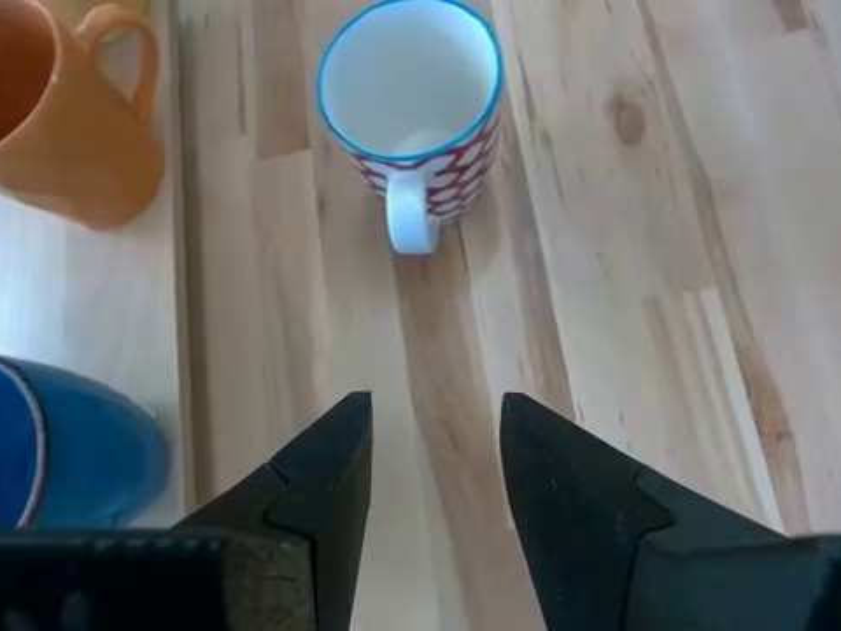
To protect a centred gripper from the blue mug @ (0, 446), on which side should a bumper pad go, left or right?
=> Left
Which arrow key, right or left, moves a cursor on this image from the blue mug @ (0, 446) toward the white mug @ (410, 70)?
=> Right
